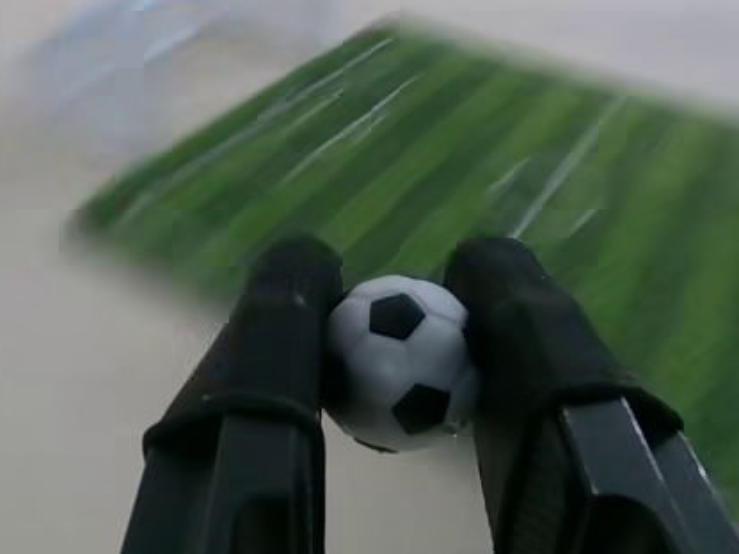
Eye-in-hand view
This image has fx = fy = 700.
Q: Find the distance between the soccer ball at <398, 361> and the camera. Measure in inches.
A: 3.1 in
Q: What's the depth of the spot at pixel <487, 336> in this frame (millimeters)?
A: 79 mm
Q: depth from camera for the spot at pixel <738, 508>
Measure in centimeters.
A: 15.7 cm
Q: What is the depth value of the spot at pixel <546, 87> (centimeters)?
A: 31.0 cm
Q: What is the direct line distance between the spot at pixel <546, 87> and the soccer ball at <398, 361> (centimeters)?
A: 26.1 cm
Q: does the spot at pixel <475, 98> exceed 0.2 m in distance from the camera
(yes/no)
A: yes
